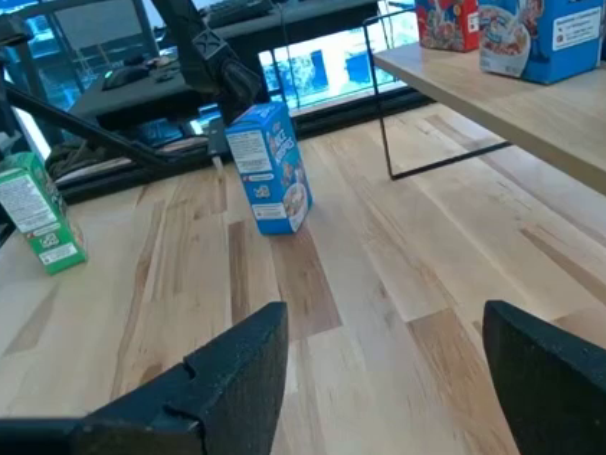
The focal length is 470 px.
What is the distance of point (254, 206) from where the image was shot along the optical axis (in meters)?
0.50

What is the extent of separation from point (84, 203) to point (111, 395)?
1.511 feet

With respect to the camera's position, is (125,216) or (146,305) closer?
(146,305)

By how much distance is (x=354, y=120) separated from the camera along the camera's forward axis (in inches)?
30.52

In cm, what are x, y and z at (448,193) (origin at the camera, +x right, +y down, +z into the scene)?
(16.0, -3.7, 49.9)

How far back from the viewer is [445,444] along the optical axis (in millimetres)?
256

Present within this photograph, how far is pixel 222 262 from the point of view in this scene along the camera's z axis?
49.2 cm

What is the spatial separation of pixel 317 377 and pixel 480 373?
0.361 ft

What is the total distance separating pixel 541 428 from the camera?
0.247 ft

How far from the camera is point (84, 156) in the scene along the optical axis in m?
0.93

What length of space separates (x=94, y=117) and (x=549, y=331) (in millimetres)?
1141

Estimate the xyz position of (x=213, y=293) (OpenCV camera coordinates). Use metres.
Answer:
(-0.083, 0.062, 0.449)

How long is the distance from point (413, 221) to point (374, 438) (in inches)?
9.81

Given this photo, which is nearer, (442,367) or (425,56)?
(442,367)

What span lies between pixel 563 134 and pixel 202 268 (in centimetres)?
36.9

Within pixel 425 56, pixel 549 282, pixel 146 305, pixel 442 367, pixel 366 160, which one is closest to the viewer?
pixel 442 367

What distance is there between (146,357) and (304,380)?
0.15 meters

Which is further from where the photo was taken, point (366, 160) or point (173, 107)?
point (173, 107)

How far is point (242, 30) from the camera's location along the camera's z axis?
1.08 meters

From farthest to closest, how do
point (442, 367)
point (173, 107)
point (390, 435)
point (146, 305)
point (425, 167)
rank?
point (173, 107) → point (425, 167) → point (146, 305) → point (442, 367) → point (390, 435)

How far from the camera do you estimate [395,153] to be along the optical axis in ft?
2.06

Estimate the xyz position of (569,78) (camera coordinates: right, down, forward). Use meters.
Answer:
(0.171, -0.096, 0.285)

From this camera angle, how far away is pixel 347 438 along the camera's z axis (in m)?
0.28
